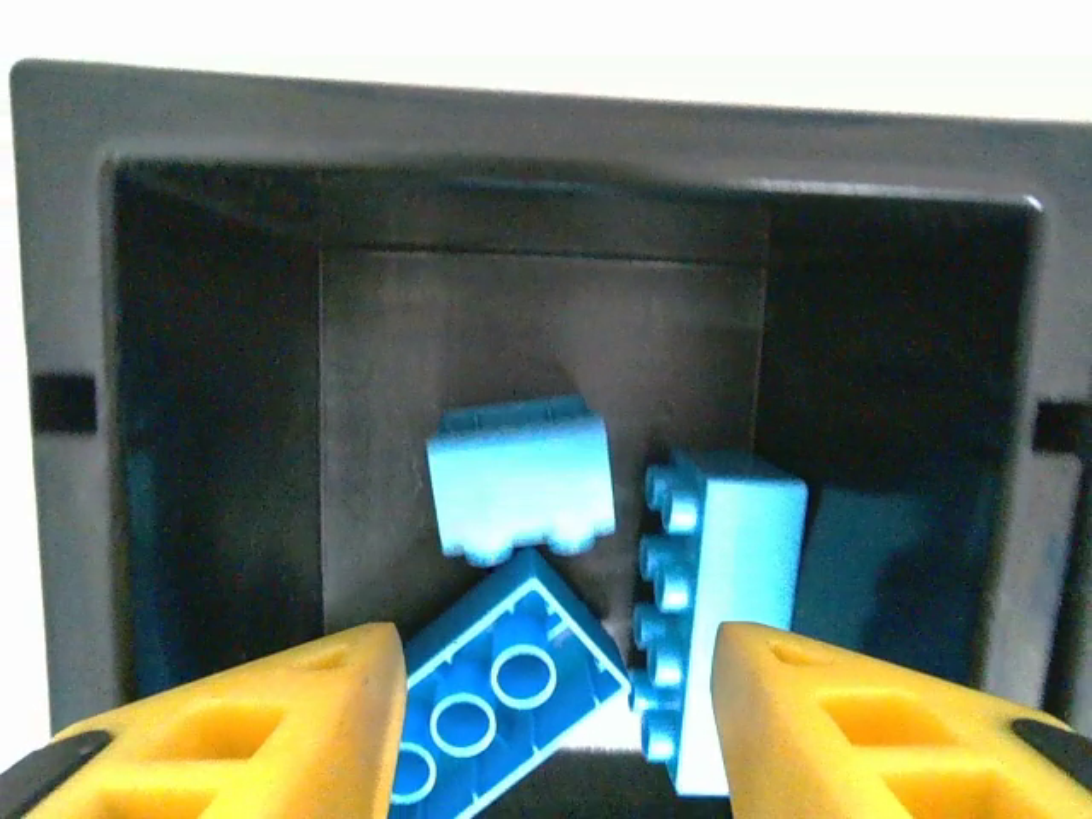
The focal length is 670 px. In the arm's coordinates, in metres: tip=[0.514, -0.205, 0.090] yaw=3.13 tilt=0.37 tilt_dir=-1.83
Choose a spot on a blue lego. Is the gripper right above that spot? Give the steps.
Blue lego: pixel (517, 664)
Where the gripper would land: (538, 566)
Gap right in the picture: about -0.005 m
Gap up in the picture: about -0.021 m
Picture right, in the arm's axes = (cos(yaw), sin(yaw)) = (cos(3.13), sin(3.13)) = (-1.000, 0.012)
Picture up, in the arm's axes = (-sin(yaw), cos(yaw)) = (-0.012, -1.000)
Move = gap right * picture right + gap up * picture up = -0.005 * (-1.000, 0.012) + (-0.021) * (-0.012, -1.000) = (0.005, 0.021) m
New position = tip + move = (0.514, -0.205) + (0.005, 0.021) = (0.519, -0.184) m
Length of the move = sqrt(0.005^2 + 0.021^2) = 0.022 m
Lined up (within 0.02 m)? 0.022 >= 0.02, so no
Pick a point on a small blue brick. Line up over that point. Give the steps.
Small blue brick: pixel (722, 563)
Where the gripper would land: (538, 566)
Gap right in the picture: about 0.034 m
Gap up in the picture: about 0.002 m
Picture right, in the arm's axes = (cos(yaw), sin(yaw)) = (cos(3.13), sin(3.13)) = (-1.000, 0.012)
Picture up, in the arm's axes = (-sin(yaw), cos(yaw)) = (-0.012, -1.000)
Move = gap right * picture right + gap up * picture up = 0.034 * (-1.000, 0.012) + 0.002 * (-0.012, -1.000) = (-0.034, -0.002) m
New position = tip + move = (0.514, -0.205) + (-0.034, -0.002) = (0.480, -0.207) m
Length of the move = sqrt((-0.034)^2 + (-0.002)^2) = 0.034 m
Already lined up (within 0.02 m)? 0.034 >= 0.02, so no
